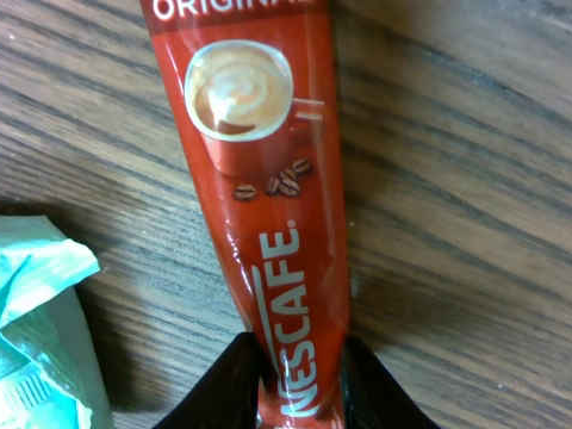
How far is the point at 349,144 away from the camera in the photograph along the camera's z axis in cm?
7.6

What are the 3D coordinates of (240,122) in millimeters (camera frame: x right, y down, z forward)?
(-7, -15, 61)

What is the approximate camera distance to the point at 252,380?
0.083 m

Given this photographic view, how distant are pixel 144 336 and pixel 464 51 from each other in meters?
0.102

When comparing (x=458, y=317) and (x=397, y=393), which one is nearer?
(x=397, y=393)

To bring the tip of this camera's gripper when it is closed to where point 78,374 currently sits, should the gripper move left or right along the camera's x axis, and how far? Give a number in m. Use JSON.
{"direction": "left", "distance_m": 0.054}

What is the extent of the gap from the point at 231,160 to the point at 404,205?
1.47 inches

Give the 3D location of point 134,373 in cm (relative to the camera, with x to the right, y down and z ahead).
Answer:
(-4.4, 4.6, 11.4)

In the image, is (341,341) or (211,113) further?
(341,341)

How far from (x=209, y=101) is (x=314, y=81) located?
1.7cm

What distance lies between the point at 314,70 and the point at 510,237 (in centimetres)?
5.4

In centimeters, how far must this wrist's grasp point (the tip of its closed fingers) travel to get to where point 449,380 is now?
3.9

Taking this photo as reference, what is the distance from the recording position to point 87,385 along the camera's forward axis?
3.80 inches

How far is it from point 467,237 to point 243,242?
1.84 inches

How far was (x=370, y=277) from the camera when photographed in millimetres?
88

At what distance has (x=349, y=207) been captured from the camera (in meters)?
0.081

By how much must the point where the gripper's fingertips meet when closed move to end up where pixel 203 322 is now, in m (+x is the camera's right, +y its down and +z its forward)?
(-0.026, -0.006, 0.007)

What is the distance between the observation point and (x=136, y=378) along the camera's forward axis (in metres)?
0.115

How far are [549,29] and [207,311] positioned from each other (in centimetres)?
9.3

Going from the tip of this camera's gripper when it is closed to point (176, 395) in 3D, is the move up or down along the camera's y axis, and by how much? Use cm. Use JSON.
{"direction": "down", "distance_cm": 1.9}

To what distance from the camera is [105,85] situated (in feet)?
0.258

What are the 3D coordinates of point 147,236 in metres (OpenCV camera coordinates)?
(-0.033, 0.005, 0.093)

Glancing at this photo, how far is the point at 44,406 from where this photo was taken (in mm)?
89

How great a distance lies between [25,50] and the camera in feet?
0.257
